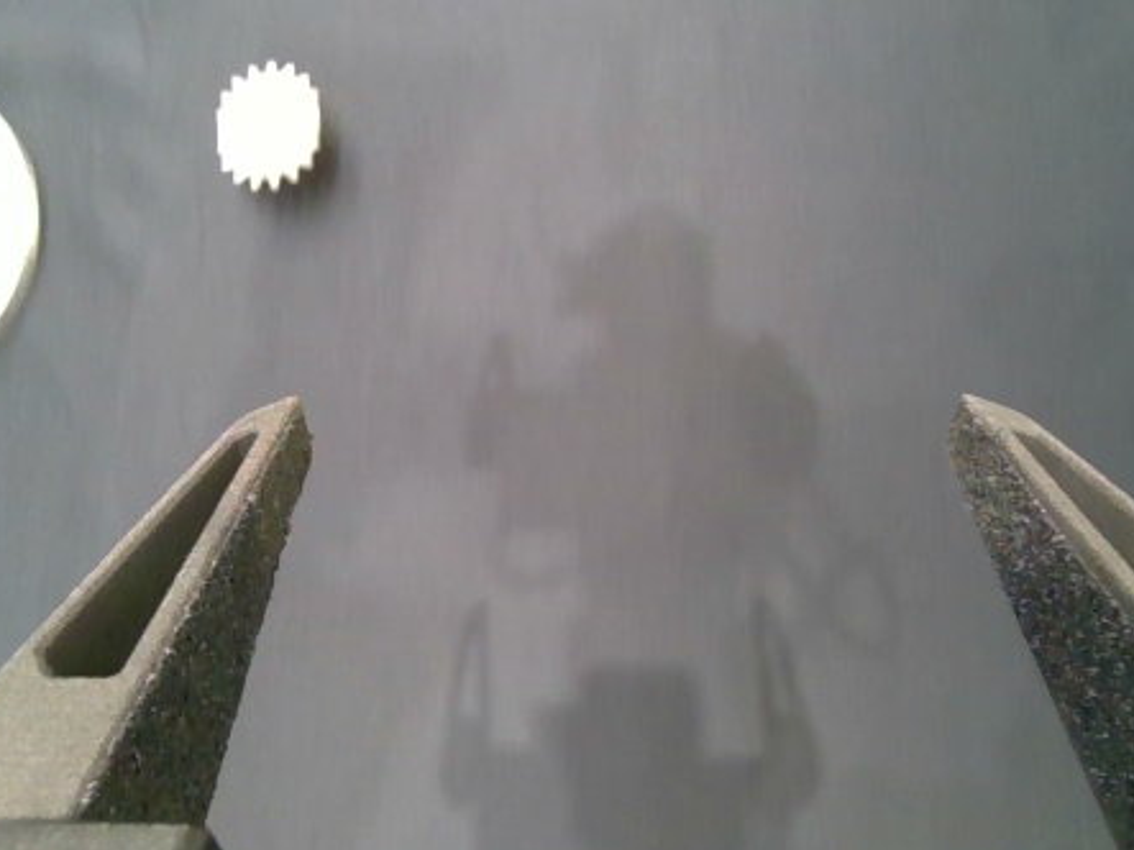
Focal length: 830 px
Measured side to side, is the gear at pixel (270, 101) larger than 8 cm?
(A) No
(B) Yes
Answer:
A
